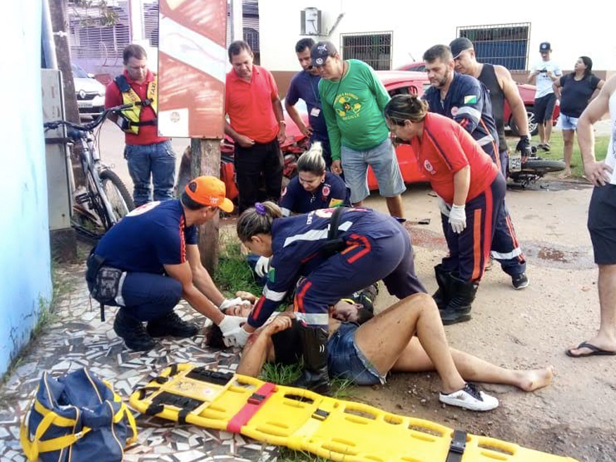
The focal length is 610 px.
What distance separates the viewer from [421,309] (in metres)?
2.99

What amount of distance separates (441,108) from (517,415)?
2378 millimetres

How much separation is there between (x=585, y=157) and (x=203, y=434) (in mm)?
2667

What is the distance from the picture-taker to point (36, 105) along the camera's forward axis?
165 inches

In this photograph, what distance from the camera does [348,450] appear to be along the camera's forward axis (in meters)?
2.56

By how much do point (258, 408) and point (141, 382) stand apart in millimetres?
800

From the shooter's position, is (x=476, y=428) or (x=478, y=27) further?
(x=478, y=27)

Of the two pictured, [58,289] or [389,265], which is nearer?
[389,265]

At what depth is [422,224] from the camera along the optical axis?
6.51 metres

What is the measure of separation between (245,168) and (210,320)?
6.90 feet

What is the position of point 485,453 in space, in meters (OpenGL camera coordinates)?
(0.75, -0.94, -2.53)

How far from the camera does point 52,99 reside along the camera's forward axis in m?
5.08

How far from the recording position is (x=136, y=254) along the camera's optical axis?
345 centimetres

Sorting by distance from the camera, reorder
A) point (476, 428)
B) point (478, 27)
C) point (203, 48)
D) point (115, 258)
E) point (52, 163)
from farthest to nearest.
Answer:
point (478, 27)
point (52, 163)
point (203, 48)
point (115, 258)
point (476, 428)

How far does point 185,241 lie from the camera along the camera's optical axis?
3.67 metres

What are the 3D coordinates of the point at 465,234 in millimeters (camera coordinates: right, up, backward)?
(1041, -26, -3975)

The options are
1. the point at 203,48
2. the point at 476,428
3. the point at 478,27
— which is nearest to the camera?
the point at 476,428

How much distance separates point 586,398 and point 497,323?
96 cm

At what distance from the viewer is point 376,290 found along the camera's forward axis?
4402mm

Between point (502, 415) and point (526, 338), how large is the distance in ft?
3.08

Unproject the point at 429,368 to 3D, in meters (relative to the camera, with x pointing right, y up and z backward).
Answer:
(0.68, -0.77, -3.38)

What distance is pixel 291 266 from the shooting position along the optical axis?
303 cm

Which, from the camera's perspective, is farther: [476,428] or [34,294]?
[34,294]
